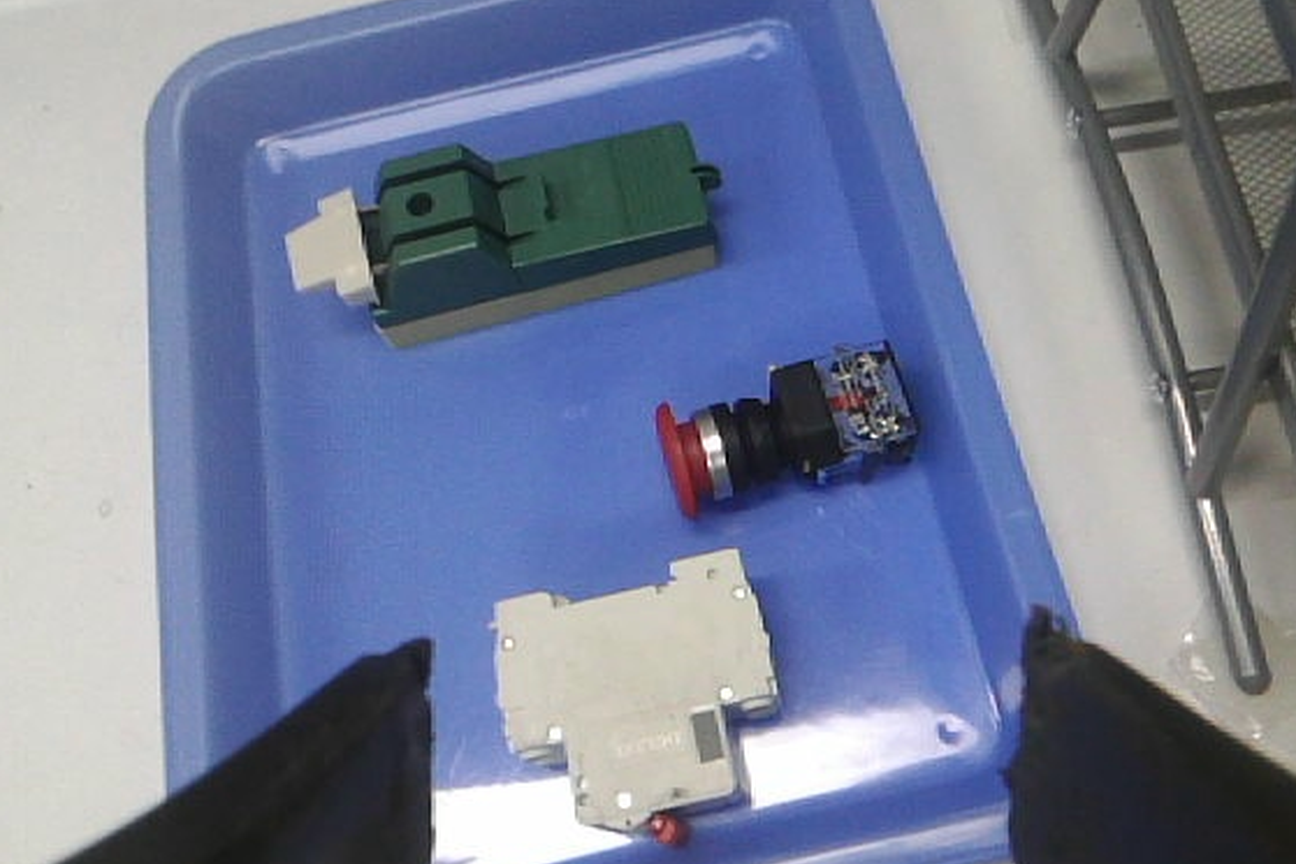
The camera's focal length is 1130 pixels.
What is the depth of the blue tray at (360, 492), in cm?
34.8
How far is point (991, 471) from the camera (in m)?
0.336
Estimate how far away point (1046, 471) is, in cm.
36.7
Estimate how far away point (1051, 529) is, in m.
0.360
